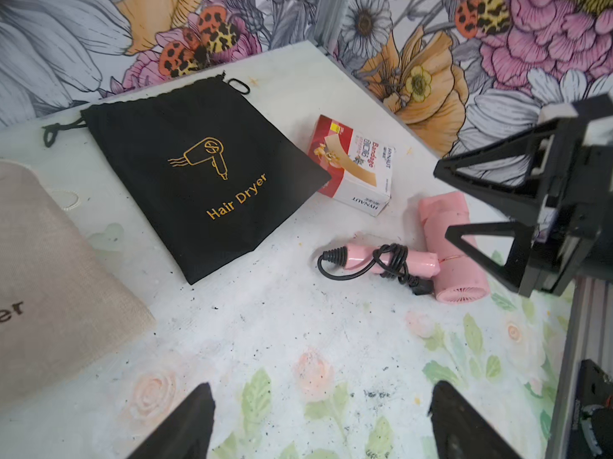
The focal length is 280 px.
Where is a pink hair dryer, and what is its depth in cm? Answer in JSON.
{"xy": [460, 280], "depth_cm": 36.8}
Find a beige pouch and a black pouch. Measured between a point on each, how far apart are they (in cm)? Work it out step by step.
Beige pouch: at (30, 310), depth ≈ 20.6 cm
Black pouch: at (215, 176), depth ≈ 37.6 cm
Offset in the image plane ≈ 14.3 cm
Depth offset = 37.6 − 20.6 = 17.0 cm
Distance = √(offset in the image plane² + depth offset²) = √(14.3² + 17.0²) = 22.2 cm
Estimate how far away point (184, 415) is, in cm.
7.8
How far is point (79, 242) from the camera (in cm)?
25.4
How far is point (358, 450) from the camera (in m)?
0.288
